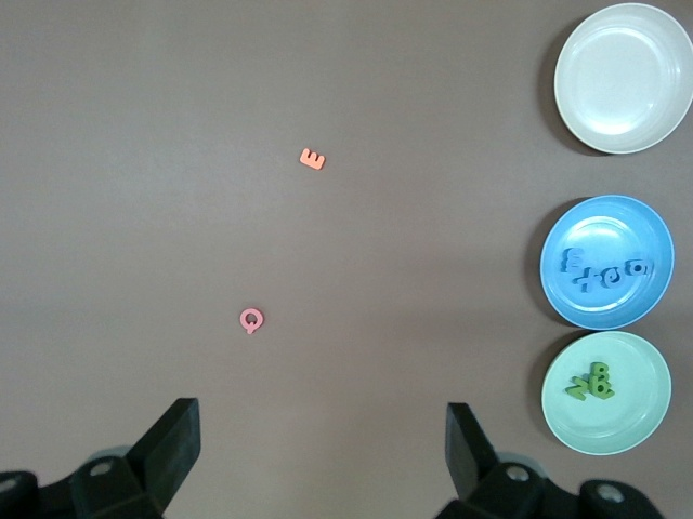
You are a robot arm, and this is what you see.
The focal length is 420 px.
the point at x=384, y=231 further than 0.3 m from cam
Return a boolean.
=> True
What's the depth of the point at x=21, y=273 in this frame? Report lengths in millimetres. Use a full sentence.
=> The point at x=21, y=273 sits 613 mm from the camera.
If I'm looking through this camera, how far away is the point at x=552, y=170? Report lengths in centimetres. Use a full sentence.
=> Measured from the camera, the point at x=552, y=170 is 61.0 cm away.
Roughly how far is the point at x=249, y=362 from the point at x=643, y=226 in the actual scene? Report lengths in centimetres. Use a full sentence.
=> The vector from the point at x=249, y=362 to the point at x=643, y=226 has a length of 61.8 cm.
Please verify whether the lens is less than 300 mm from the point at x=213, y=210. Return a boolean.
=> False
